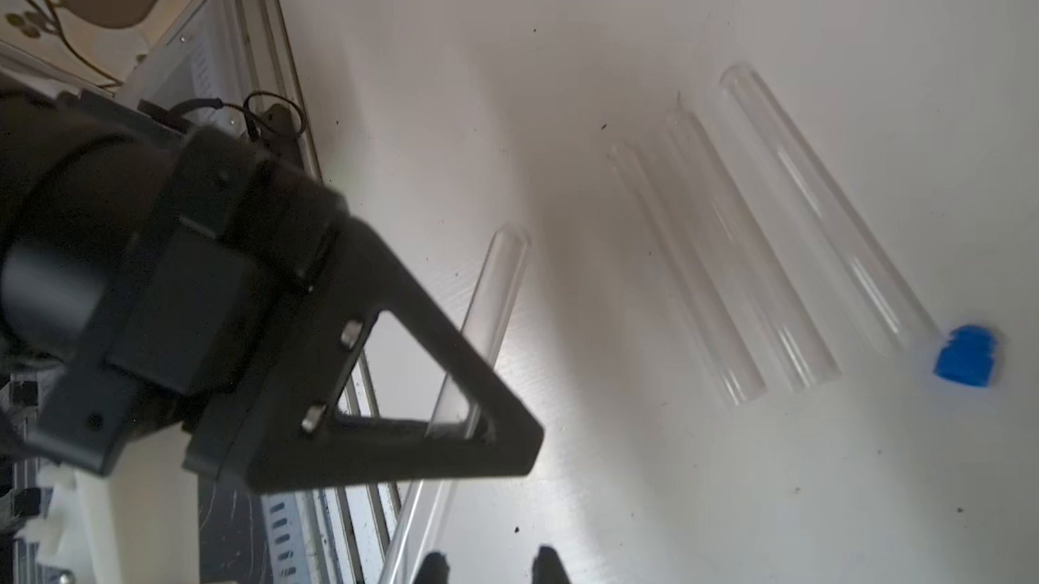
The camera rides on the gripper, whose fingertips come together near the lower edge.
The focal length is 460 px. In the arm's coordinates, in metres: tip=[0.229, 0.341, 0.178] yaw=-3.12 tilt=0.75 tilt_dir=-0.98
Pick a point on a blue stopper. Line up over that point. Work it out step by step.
Blue stopper: pixel (966, 360)
Spot straight below the gripper: (624, 465)
Gap right in the picture ≈ 0.133 m
Gap up in the picture ≈ 0.048 m
Picture right, in the arm's axes = (cos(yaw), sin(yaw)) = (cos(-3.12), sin(-3.12)) = (-1.000, -0.022)
Picture up, in the arm's axes = (-sin(yaw), cos(yaw)) = (0.022, -1.000)
Move = gap right × picture right + gap up × picture up = 0.133 × (-1.000, -0.022) + 0.048 × (0.022, -1.000) = (-0.132, -0.051) m
Target = tip + move = (0.229, 0.341) + (-0.132, -0.051) = (0.097, 0.290) m
Distance to move = √((-0.132)² + (-0.051)²) = 0.142 m
Lined up before moving (within 0.02 m)? 0.142 ≥ 0.02, so no
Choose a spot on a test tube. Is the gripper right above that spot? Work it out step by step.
Test tube: pixel (884, 305)
Spot straight below the gripper: (624, 465)
Gap right in the picture ≈ 0.113 m
Gap up in the picture ≈ 0.072 m
Picture right, in the arm's axes = (cos(yaw), sin(yaw)) = (cos(-3.12), sin(-3.12)) = (-1.000, -0.022)
Picture up, in the arm's axes = (-sin(yaw), cos(yaw)) = (0.022, -1.000)
Move = gap right × picture right + gap up × picture up = 0.113 × (-1.000, -0.022) + 0.072 × (0.022, -1.000) = (-0.111, -0.074) m
Target = tip + move = (0.229, 0.341) + (-0.111, -0.074) = (0.118, 0.267) m
Distance to move = √((-0.111)² + (-0.074)²) = 0.133 m
Lined up (within 0.02 m)? 0.133 ≥ 0.02, so no
